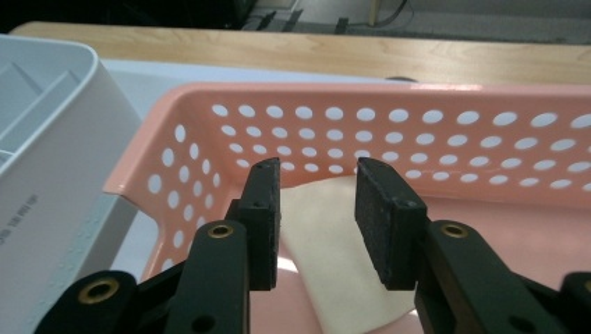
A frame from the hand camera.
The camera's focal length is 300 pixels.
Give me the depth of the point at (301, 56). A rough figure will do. 32 cm
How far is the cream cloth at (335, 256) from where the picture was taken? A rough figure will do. 16 cm
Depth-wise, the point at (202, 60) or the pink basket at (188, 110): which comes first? The pink basket at (188, 110)
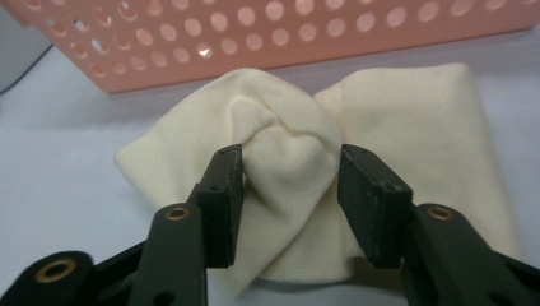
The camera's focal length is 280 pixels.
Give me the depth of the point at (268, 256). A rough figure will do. 9 cm
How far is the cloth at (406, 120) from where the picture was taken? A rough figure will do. 9 cm
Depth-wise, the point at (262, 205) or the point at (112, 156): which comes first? The point at (262, 205)
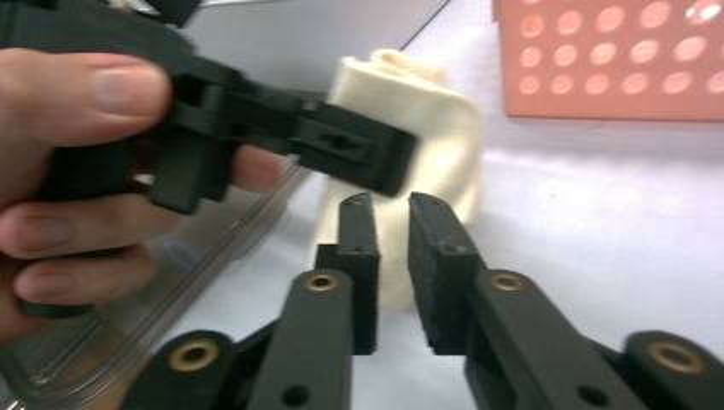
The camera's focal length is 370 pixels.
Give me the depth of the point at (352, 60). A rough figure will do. 13 cm
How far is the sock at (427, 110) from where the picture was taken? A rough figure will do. 13 cm
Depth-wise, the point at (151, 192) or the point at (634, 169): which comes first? The point at (151, 192)
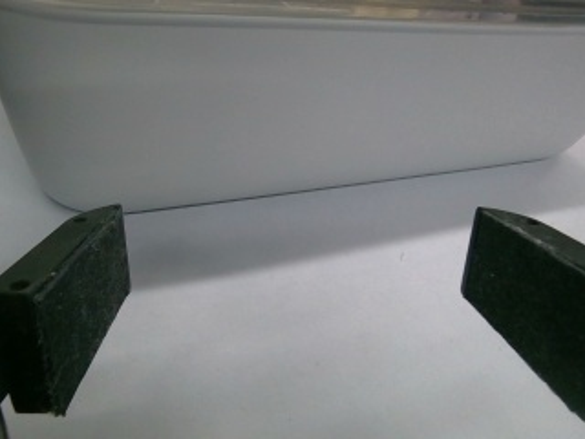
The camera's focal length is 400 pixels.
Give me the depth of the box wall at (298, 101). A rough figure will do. 14 cm
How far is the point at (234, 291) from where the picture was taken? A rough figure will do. 14 cm
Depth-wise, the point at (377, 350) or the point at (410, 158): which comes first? The point at (377, 350)
